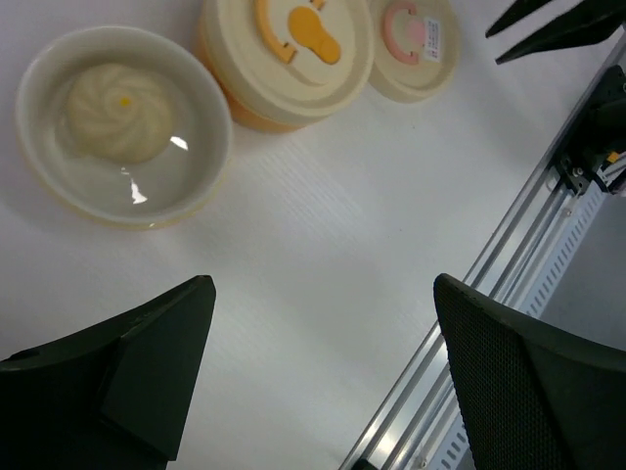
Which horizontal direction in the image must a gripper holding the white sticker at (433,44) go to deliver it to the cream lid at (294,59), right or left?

left

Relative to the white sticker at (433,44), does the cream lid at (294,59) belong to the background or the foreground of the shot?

the foreground

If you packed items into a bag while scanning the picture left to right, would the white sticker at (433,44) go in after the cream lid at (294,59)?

yes

